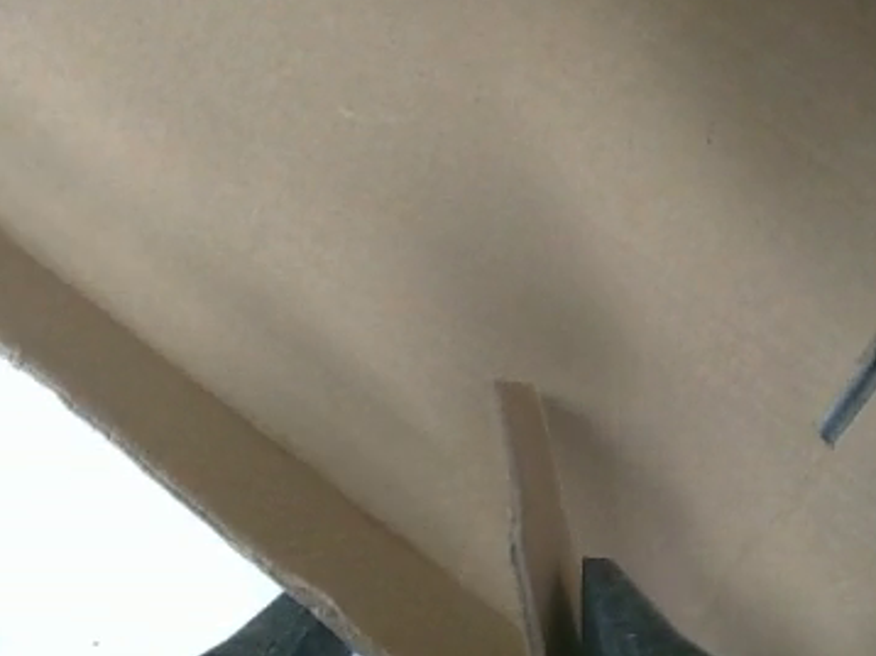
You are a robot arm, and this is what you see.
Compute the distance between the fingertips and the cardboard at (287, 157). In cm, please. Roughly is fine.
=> 8 cm
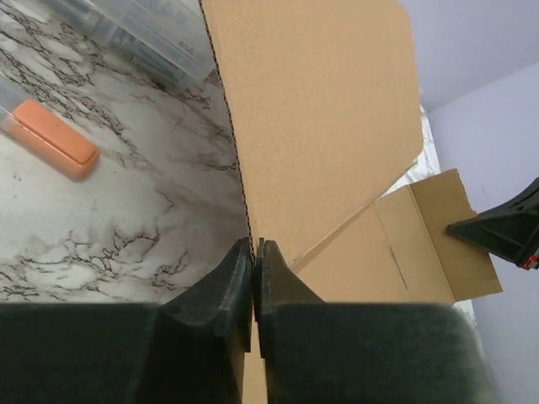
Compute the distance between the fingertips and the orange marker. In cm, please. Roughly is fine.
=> 14 cm
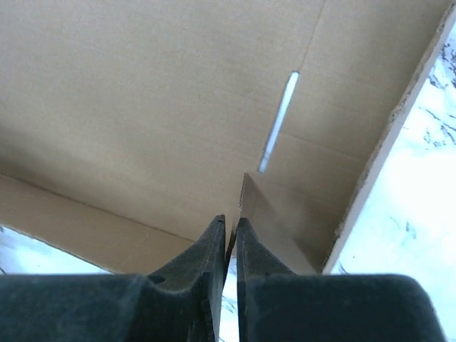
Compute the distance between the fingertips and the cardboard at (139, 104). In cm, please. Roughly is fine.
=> 9 cm
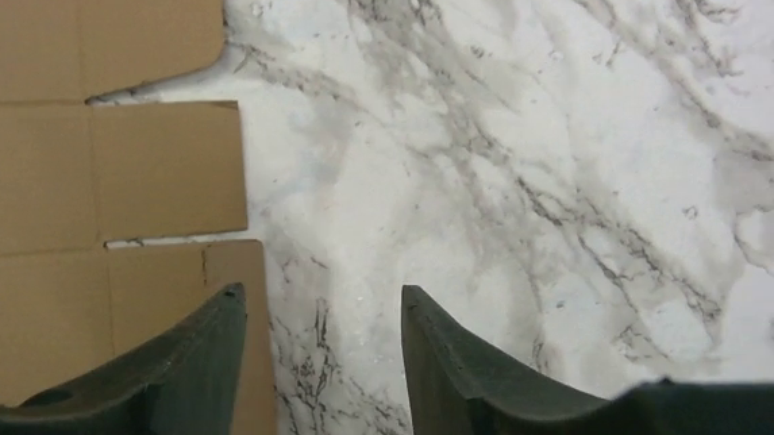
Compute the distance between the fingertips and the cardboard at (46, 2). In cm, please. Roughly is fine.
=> 18 cm
